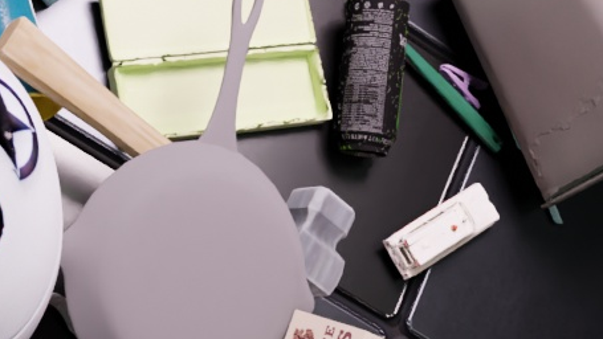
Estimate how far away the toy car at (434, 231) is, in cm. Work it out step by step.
Edge pixels: (392, 263), (490, 200)
True size ≈ 9.8 cm
Size in the image = sqrt((490 - 392)^2 + (263 - 200)^2) = 117 px
Focal length ≈ 1220 px
Depth = focal length * true size / size in the image = 1220 * 9.8 / 117 = 102.2 cm
